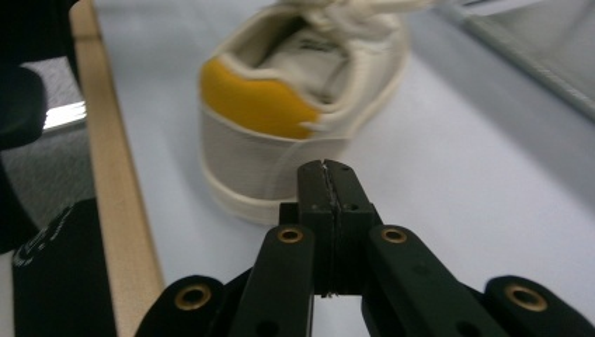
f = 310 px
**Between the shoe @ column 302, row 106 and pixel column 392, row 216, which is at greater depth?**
pixel column 392, row 216

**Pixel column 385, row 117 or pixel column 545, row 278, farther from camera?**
pixel column 385, row 117

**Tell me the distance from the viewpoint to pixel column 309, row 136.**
107 mm

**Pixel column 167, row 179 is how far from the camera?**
156 mm

